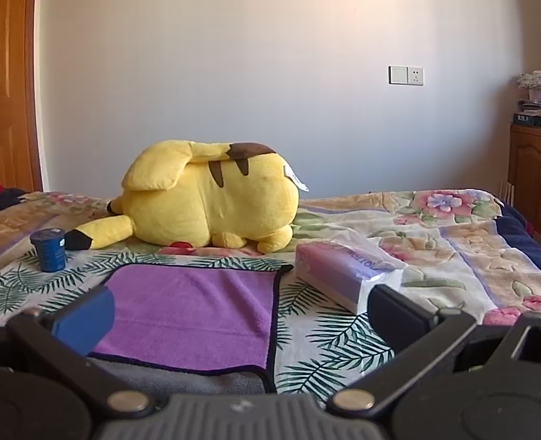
From where this photo was taken, how far away is the point at column 56, row 108? (in m) Number only. Answer: 1.75
Which of the point at column 75, row 56 or the point at column 275, row 299 is the shorter distance from the camera? Answer: point at column 275, row 299
The point at column 249, row 50 — depth? (in m) Number only. Answer: 1.62
Now find how far the point at column 169, row 108 is from the point at column 9, row 437. (in m) Number only. Answer: 1.82
I need to know which of the point at column 169, row 108 and the point at column 9, row 437 is farther from the camera. Answer: point at column 169, row 108
What is the distance between the camera and the point at column 539, row 97? (in m) Number only. Answer: 1.34
